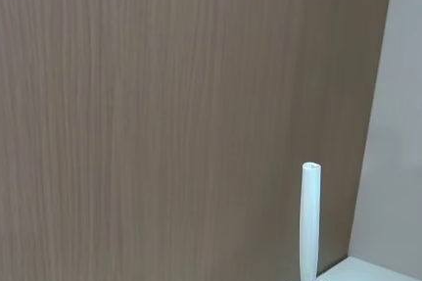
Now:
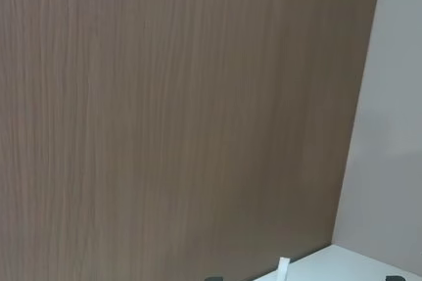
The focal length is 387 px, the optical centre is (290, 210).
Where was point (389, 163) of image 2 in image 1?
[406, 172]
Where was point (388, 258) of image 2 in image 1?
[408, 269]
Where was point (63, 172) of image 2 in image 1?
[89, 221]
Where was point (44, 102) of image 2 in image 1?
[68, 149]
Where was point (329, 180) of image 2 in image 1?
[345, 193]
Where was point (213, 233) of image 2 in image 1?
[238, 261]
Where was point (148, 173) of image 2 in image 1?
[173, 210]
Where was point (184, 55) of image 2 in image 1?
[207, 83]
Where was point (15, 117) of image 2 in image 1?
[39, 170]
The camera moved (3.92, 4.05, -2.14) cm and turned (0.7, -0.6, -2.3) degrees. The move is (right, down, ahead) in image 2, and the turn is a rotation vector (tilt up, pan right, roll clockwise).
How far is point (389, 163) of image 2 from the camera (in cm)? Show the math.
Same point in image 1: (406, 172)
Lens distortion: small
Corrected for the turn = (406, 172) rotated by (-0.7, 0.6, 2.3) degrees = (412, 181)
Disparity in x = 412 − 389 = 23 px
Pixels from centre = 412 − 290 = 122 px
Depth = (focal length × move right − pixels from centre × move ahead) ÷ disparity = (387 × 3.92 − 122 × (-2.14)) ÷ 23 = (1517.04 − (-261.08)) ÷ 23 = 1778.12 ÷ 23 = 77.3 cm
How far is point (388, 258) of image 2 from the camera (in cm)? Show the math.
Same point in image 1: (408, 269)
Lens distortion: small
Corrected for the turn = (408, 269) rotated by (-0.7, 0.6, 2.3) degrees = (410, 279)
Disparity in x = 410 − 388 = 22 px
Pixels from centre = 410 − 290 = 120 px
Depth = (focal length × move right − pixels from centre × move ahead) ÷ disparity = (387 × 3.92 − 120 × (-2.14)) ÷ 22 = (1517.04 − (-256.8)) ÷ 22 = 1773.84 ÷ 22 = 80.6 cm
